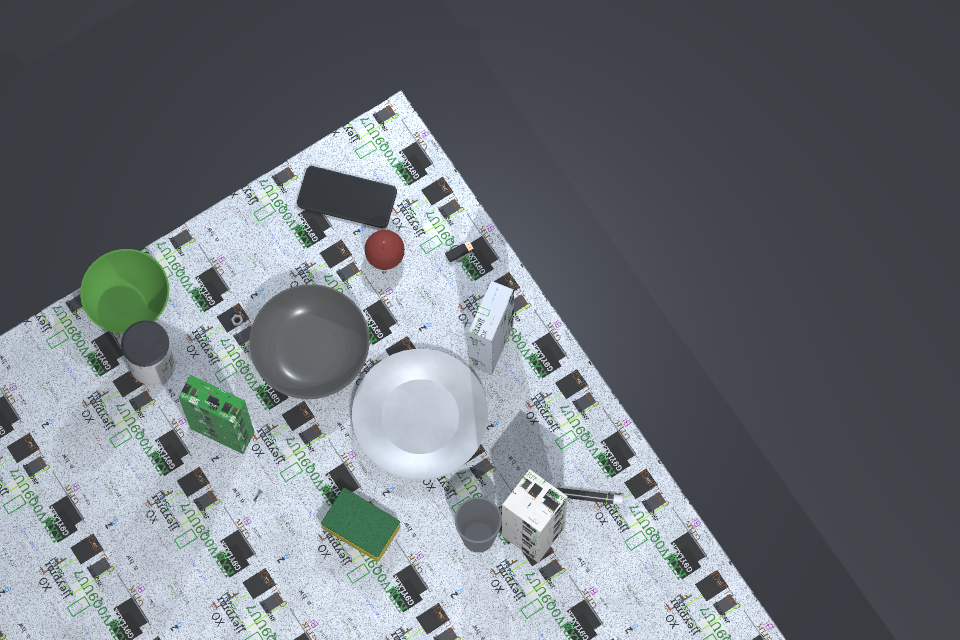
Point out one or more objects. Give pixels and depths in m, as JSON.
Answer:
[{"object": "cup", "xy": [478, 523], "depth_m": 4.420}, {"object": "box", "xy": [216, 414], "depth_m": 4.286}]

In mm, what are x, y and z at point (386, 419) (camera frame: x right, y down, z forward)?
(-145, 155, 4470)

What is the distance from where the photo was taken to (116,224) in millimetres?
5214

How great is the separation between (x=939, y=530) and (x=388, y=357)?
1.142 m

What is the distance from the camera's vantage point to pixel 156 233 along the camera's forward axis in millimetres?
5208

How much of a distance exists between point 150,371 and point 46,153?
3.166ft

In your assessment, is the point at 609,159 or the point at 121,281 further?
the point at 609,159

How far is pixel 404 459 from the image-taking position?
14.583ft

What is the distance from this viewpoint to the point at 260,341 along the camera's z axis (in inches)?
176.68

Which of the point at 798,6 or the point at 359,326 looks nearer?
the point at 359,326

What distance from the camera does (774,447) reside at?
508.4 cm

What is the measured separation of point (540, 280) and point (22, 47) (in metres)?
1.059

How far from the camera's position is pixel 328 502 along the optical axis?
4.435m

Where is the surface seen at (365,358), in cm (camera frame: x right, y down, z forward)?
(-17.8, 6.0, 445.6)

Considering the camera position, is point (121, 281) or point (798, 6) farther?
point (798, 6)

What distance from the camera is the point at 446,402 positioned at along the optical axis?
14.689 feet

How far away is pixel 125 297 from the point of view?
4531mm

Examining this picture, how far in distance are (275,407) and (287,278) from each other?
0.212 meters
